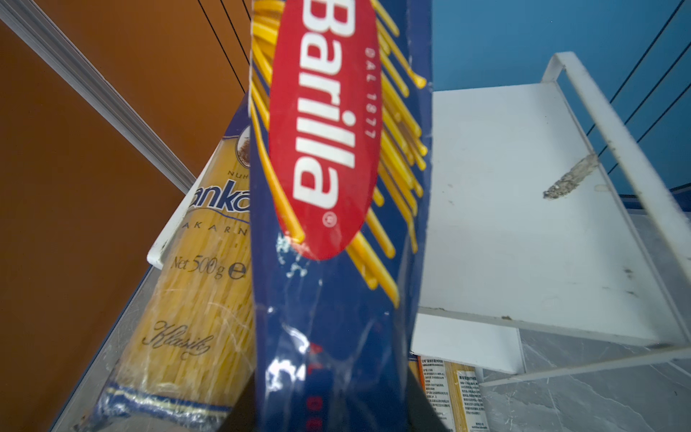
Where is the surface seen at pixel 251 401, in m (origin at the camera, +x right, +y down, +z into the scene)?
(-0.024, 0.048, 0.065)

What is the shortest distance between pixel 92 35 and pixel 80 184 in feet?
0.920

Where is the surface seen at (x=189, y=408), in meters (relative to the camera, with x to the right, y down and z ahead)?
(-0.067, 0.083, 0.108)

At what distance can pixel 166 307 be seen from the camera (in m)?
0.128

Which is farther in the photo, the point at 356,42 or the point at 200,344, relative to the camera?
the point at 200,344

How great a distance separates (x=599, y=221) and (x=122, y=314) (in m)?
0.845

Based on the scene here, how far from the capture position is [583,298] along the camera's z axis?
123 mm

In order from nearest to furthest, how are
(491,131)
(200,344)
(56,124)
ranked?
1. (200,344)
2. (491,131)
3. (56,124)

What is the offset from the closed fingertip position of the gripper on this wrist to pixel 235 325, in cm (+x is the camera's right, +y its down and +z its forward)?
(-5.4, 0.5, 3.1)

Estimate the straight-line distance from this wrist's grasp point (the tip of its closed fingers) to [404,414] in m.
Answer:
0.038

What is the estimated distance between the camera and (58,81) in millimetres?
476

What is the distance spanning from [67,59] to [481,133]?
0.735 metres

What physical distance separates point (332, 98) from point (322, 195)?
0.025 meters

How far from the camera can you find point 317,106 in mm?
66

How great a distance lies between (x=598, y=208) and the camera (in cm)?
14.6

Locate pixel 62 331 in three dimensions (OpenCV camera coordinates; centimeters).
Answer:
(-57.7, 23.5, 50.5)

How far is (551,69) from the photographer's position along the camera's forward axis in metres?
0.208

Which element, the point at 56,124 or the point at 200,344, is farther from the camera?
the point at 56,124

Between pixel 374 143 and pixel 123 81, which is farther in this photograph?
pixel 123 81

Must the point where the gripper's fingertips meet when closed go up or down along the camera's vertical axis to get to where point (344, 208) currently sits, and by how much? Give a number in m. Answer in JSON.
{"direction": "up", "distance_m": 0.051}

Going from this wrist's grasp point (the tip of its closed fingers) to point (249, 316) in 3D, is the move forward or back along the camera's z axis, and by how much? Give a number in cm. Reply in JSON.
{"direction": "forward", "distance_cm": 3.6}

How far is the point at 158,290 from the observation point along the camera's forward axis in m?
0.135

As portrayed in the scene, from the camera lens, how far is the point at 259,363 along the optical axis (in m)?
0.059

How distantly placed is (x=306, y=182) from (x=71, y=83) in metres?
0.726

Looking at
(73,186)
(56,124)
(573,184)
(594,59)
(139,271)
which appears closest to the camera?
(573,184)

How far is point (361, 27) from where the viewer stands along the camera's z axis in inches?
2.73

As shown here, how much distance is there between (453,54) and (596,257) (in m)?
0.320
